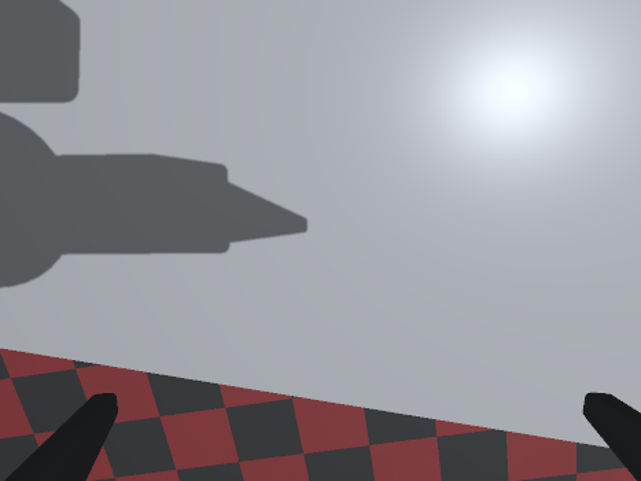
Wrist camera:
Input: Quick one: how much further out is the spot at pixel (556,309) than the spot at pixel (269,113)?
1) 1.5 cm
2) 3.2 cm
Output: 2
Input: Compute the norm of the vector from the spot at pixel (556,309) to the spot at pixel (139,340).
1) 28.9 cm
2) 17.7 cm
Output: 2
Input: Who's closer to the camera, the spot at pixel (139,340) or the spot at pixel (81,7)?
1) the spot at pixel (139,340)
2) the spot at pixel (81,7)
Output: 2
